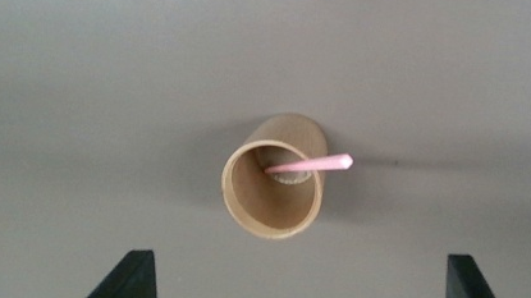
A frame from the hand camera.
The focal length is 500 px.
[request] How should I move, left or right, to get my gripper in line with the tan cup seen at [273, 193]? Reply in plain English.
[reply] Measured against the claw, the tan cup seen at [273, 193] lies left.
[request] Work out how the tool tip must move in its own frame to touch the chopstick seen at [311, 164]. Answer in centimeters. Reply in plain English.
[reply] Using the gripper's own axes, the move from the fingertips to the chopstick seen at [311, 164] is 0.7 centimetres to the left, 2.2 centimetres down and 20.2 centimetres forward.
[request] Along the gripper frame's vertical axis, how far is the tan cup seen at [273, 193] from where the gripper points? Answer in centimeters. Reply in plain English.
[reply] The up/down offset of the tan cup seen at [273, 193] from the tool axis, in the gripper's frame, is 8.1 centimetres down.
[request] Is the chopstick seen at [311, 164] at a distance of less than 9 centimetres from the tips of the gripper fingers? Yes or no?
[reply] No.
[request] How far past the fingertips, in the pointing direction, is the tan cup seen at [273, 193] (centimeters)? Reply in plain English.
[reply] The forward offset of the tan cup seen at [273, 193] from the gripper's fingertips along the gripper's axis is 30.6 centimetres.
